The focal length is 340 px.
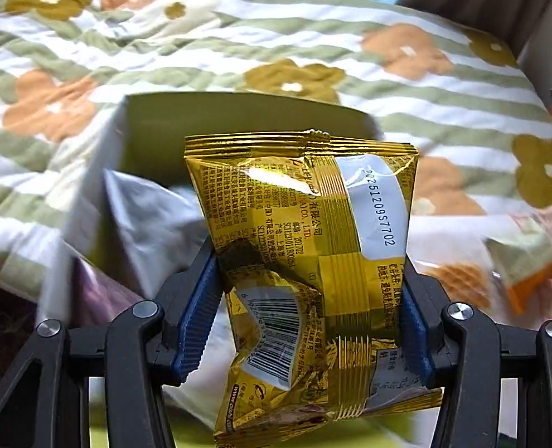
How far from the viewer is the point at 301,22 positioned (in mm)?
916

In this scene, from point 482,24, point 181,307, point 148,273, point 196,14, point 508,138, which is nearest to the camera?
point 181,307

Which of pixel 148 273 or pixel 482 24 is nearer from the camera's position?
pixel 148 273

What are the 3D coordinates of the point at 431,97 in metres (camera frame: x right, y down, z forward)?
(0.420, -0.332, 0.812)

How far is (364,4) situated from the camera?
977 millimetres

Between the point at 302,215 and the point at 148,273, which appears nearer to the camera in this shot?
the point at 302,215

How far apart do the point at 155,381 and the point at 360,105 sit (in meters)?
0.812

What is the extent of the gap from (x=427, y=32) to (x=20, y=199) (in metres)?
1.272

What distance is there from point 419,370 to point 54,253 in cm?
25.8

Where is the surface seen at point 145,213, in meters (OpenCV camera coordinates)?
(-0.113, -0.006, 0.283)

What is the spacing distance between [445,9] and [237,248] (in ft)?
4.687

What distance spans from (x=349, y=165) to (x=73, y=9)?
1141mm

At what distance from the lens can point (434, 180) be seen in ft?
2.255

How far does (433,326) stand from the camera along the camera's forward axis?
76 mm

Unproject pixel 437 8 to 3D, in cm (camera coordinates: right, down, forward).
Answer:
(63.6, -83.0, 104.5)

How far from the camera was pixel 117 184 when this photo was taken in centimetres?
28.8

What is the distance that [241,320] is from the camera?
4.27 inches

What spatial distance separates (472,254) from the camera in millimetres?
392

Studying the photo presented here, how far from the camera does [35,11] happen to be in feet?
2.294

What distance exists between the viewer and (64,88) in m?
0.711

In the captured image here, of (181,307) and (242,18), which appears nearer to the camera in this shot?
(181,307)

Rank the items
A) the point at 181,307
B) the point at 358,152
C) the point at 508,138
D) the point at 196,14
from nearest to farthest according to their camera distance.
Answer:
the point at 181,307
the point at 358,152
the point at 508,138
the point at 196,14

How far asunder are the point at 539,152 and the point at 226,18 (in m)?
1.008
